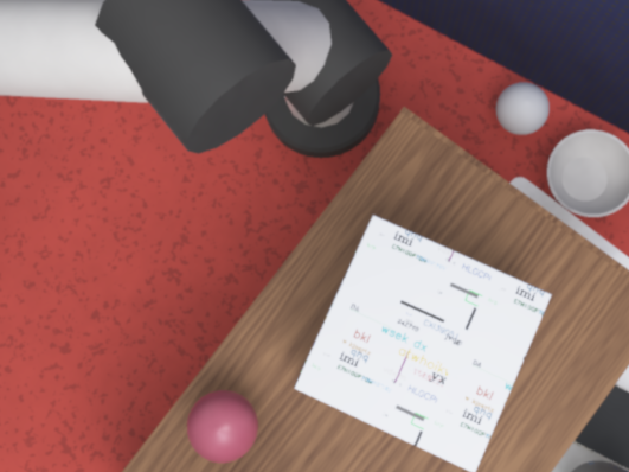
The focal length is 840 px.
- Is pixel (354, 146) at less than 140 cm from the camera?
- Yes
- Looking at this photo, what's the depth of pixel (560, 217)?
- 92.6 cm
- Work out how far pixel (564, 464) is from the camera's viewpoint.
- 89.1 cm
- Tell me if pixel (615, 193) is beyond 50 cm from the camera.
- Yes
